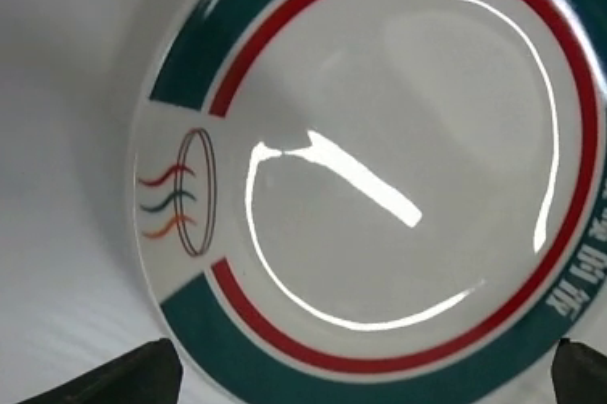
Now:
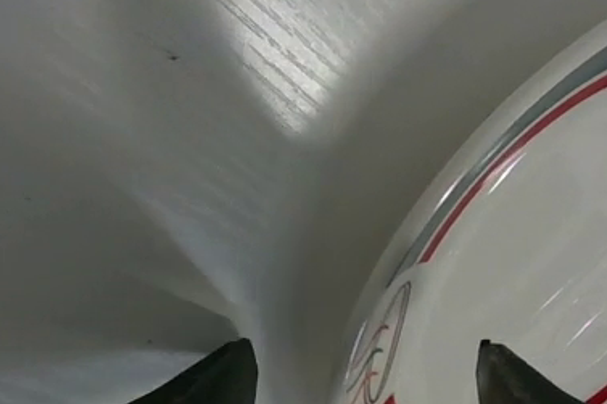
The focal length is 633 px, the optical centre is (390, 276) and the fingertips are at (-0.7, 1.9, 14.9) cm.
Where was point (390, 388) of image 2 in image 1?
[219, 250]
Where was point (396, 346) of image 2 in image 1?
[215, 206]
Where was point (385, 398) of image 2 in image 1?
[215, 258]
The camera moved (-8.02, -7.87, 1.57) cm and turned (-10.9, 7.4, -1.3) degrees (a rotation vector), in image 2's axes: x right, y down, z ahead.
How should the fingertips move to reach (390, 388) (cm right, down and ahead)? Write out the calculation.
In image 1: (219, 250)
Lens distortion: small
Corrected for the turn = (219, 250) rotated by (10.9, -7.4, 1.3) degrees = (123, 117)
Disparity in y = 117 - 388 = -271 px
Pixels from centre = 117 - 276 = -159 px
Depth = (focal length * move down - pixels from centre * move ahead) / disparity = (633 * (-7.87) - (-159) * 1.57) / (-271) = (-4981.71 - (-249.63)) / (-271) = -4732.08 / (-271) = 17.5 cm
Right of the camera = (x - centre x) * depth / focal length = (390 - 390) * 17.5 / 633 = 0.0 cm
Down from the camera = (y - centre y) * depth / focal length = (388 - 276) * 17.5 / 633 = 3.1 cm
From the fingertips = (right, down, depth) - fingertips = (0.0, 3.1, 17.5) - (-0.7, 1.9, 14.9) = (0.7, 1.2, 2.6) cm
Between the fingers? no
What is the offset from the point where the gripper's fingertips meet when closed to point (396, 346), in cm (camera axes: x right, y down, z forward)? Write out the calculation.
In image 1: (215, 206)
Lens distortion: small
Corrected for the turn = (215, 206) rotated by (10.9, -7.4, 1.3) degrees = (117, 68)
Disparity in x = 117 - 396 = -279 px
Pixels from centre = 117 - 390 = -273 px
Depth = (focal length * move right - pixels from centre * move ahead) / disparity = (633 * (-8.02) - (-273) * 1.57) / (-279) = (-5076.66 - (-428.61)) / (-279) = -4648.05 / (-279) = 16.7 cm
Right of the camera = (x - centre x) * depth / focal length = (396 - 390) * 16.7 / 633 = 0.2 cm
Down from the camera = (y - centre y) * depth / focal length = (346 - 276) * 16.7 / 633 = 1.8 cm
From the fingertips = (right, down, depth) - fingertips = (0.2, 1.8, 16.7) - (-0.7, 1.9, 14.9) = (0.9, -0.1, 1.8) cm
Between the fingers? maybe
